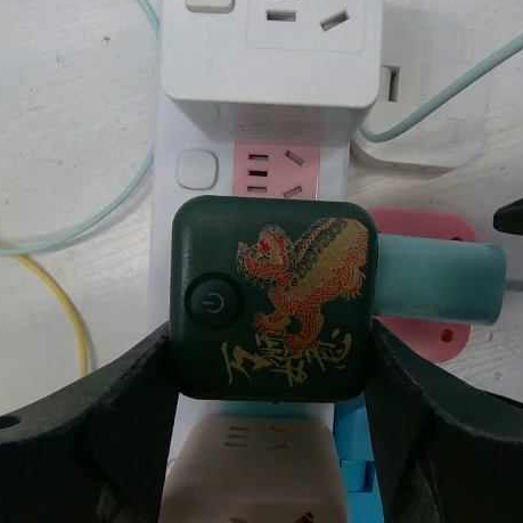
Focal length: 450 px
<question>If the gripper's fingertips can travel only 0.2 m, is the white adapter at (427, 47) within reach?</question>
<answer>yes</answer>
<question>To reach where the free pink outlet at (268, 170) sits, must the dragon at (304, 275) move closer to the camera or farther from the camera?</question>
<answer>farther</answer>
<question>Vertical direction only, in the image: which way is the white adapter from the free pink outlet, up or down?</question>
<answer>up</answer>
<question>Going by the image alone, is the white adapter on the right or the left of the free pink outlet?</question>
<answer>right</answer>
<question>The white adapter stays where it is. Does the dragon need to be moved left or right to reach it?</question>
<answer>right</answer>
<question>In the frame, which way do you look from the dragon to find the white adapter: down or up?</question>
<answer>up</answer>
